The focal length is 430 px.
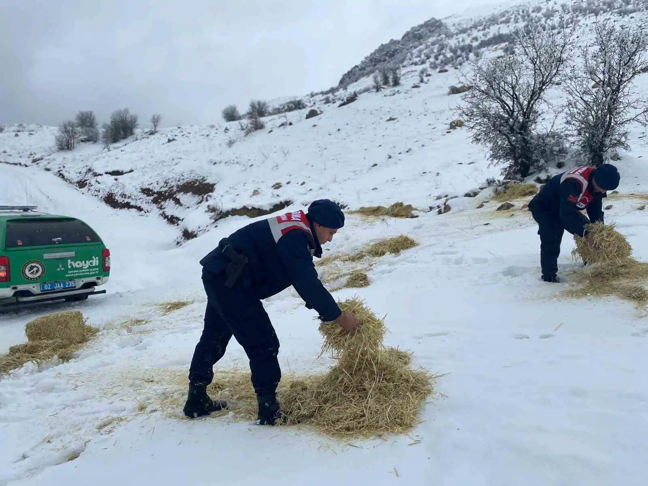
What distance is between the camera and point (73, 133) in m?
40.9

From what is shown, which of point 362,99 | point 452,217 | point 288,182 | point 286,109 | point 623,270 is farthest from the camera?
point 286,109

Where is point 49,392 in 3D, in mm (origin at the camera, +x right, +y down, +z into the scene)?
(-2785, 1517, 4316)

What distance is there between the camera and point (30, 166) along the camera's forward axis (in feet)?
119

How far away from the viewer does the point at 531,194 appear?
11.8 m

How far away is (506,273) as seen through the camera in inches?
245

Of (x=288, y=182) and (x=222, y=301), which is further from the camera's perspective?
(x=288, y=182)

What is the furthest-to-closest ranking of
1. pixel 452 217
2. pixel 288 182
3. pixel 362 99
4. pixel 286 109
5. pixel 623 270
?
pixel 286 109, pixel 362 99, pixel 288 182, pixel 452 217, pixel 623 270

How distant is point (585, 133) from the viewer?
12281 millimetres

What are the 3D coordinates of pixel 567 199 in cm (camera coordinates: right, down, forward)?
(293, -52, 513)

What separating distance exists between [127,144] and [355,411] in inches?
1521

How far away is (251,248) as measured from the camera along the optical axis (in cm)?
317

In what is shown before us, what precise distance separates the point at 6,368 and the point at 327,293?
4306 mm

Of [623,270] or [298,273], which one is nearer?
[298,273]

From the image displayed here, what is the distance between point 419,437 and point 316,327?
3.00m

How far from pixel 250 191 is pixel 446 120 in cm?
1172

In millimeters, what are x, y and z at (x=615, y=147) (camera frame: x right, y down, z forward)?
(8264, -2716, 12078)

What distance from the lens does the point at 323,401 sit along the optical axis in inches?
132

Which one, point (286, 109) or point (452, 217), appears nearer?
point (452, 217)

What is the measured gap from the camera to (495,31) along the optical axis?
41312mm

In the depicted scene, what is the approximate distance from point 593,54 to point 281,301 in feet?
40.5

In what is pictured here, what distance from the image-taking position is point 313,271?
3.01m

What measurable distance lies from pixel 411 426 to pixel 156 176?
89.3 ft
